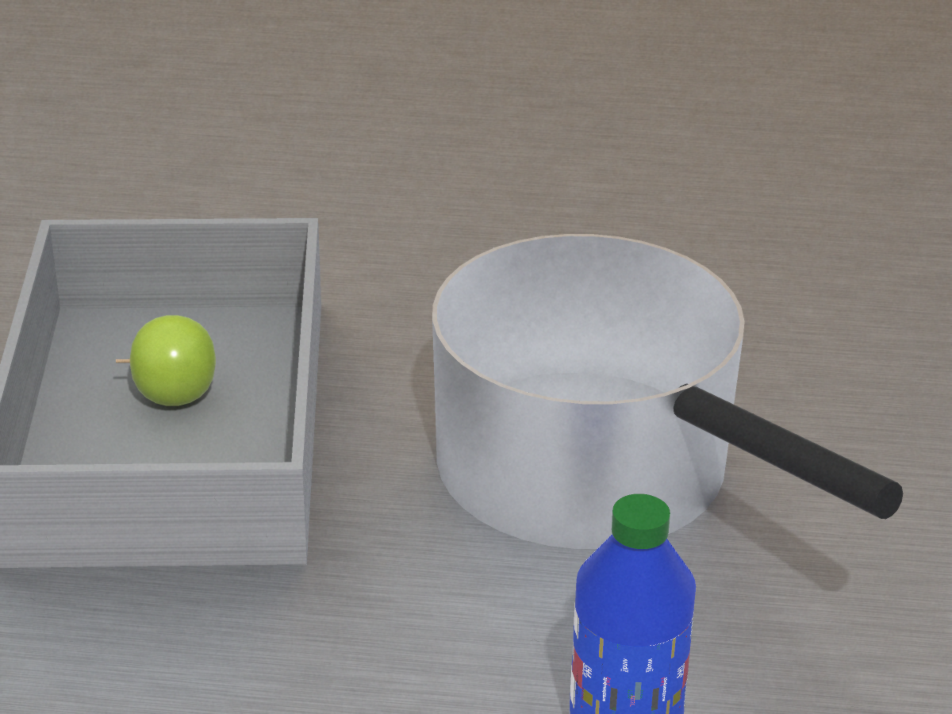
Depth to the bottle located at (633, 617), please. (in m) 1.0 m
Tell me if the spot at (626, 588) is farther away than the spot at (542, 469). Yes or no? no
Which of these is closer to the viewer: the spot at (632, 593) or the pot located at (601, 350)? the spot at (632, 593)
